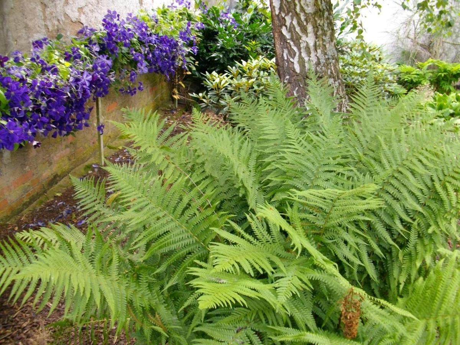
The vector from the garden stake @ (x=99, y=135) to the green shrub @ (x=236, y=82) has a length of 118 cm.
